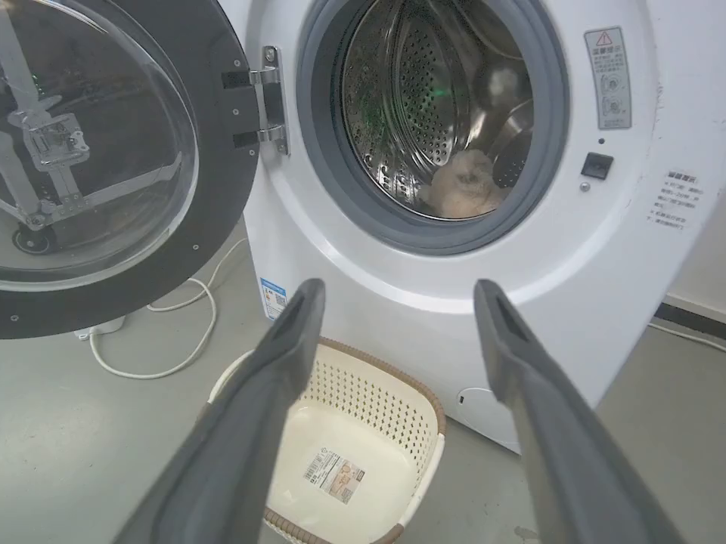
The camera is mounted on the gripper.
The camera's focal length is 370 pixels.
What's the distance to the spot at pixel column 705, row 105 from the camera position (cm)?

About 24.8 cm.

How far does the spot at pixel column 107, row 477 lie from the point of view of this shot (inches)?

Maybe 23.1 in.

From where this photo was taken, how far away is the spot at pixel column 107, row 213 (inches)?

Roughly 15.5 in from the viewpoint.

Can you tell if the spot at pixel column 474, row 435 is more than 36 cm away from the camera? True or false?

True.

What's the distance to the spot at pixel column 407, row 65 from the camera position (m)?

Maybe 0.762 m.

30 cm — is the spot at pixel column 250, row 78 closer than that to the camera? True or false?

False.

